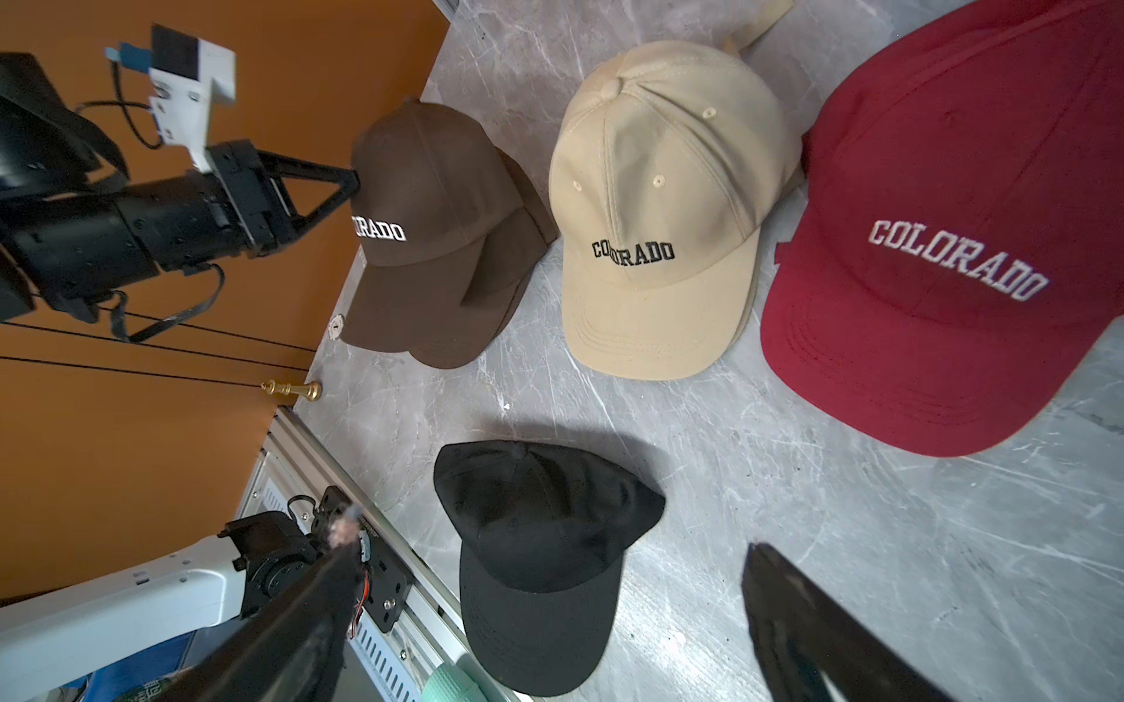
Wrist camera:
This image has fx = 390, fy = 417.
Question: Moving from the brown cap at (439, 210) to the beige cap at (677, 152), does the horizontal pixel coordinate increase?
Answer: Yes

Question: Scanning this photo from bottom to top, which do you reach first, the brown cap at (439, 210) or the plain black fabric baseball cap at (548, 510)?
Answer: The plain black fabric baseball cap

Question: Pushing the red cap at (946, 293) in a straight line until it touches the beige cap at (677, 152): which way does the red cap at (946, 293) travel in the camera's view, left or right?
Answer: Left

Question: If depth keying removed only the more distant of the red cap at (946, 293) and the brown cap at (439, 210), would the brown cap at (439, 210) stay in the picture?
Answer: No

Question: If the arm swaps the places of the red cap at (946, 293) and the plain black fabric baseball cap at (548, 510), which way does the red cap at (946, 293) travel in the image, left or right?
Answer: Left

